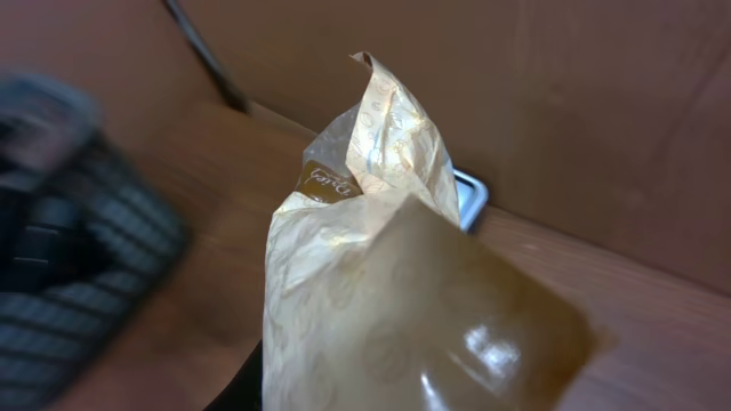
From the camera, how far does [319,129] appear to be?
73.2 centimetres

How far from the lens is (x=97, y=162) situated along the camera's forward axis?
0.456m

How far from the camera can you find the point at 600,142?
13.96 inches

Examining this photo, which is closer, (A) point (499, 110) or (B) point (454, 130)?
(A) point (499, 110)

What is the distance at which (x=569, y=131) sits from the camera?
369mm

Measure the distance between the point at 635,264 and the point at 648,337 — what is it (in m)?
0.089

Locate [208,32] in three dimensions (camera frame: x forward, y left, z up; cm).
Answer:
(72.9, 30.5, 34.0)

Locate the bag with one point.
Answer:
[377,308]

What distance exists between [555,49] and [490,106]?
10.3cm

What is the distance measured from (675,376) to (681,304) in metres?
0.083

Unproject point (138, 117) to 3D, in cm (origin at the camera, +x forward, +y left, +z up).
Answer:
(85.4, 51.9, 20.2)

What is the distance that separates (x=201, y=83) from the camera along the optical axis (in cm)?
94.0

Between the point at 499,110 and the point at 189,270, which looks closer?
the point at 499,110

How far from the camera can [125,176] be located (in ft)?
1.629

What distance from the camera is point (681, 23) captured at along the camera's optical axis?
24.4 cm

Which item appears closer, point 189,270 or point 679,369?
point 679,369

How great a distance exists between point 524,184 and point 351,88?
0.926ft

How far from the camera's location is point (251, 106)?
0.861 metres
